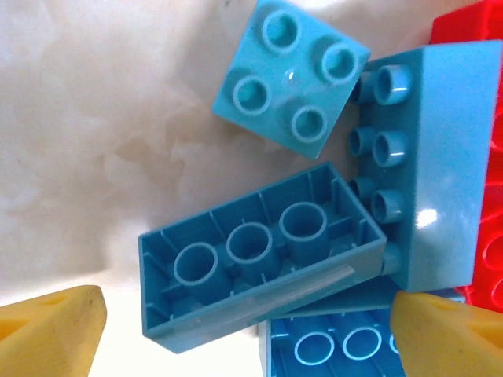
Which way should a wrist camera swing, left or right, to re-center its view from the blue brick near 427,98 to the blue lego near 295,68?
Answer:
left
If the gripper visits the blue brick near 427,98 and then comes home, is the outward part of the trip rightward as seen from the wrist camera?
Answer:
yes
